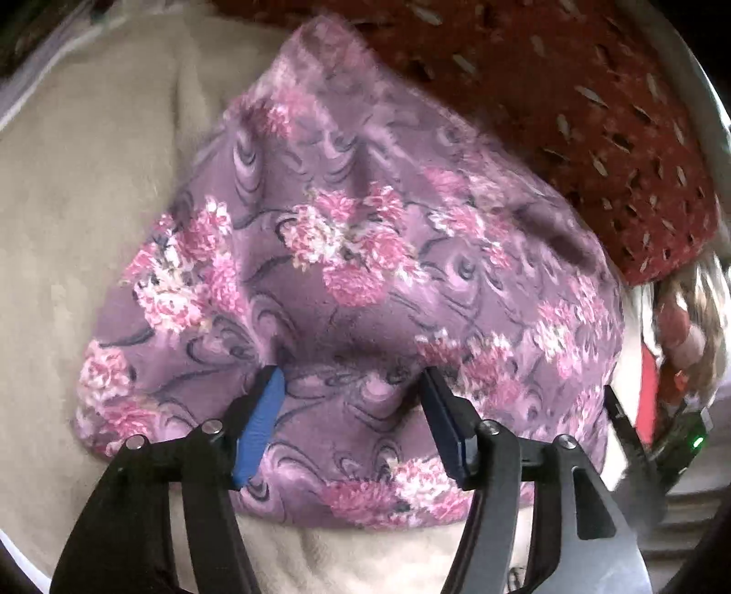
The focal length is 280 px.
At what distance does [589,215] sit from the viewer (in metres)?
0.344

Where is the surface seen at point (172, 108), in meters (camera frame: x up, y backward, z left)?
(0.136, -0.127, 0.130)

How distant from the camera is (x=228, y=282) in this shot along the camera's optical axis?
0.441 ft

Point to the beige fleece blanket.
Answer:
(92, 206)

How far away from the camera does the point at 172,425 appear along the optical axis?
111 millimetres

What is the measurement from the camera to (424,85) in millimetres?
282

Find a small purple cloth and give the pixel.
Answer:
(357, 238)

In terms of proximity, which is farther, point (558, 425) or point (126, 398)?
point (558, 425)

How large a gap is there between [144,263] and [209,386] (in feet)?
0.248

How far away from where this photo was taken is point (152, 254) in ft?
0.397

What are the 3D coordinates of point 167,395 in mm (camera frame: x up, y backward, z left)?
(-48, -115, 98)

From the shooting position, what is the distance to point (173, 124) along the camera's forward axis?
0.419 ft

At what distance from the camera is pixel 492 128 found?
0.996ft

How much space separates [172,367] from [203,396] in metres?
0.022

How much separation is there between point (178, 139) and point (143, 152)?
2.6 centimetres

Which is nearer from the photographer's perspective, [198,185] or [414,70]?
[198,185]

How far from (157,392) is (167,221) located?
93mm

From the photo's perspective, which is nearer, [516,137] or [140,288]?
[140,288]

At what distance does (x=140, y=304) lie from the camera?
0.115 meters
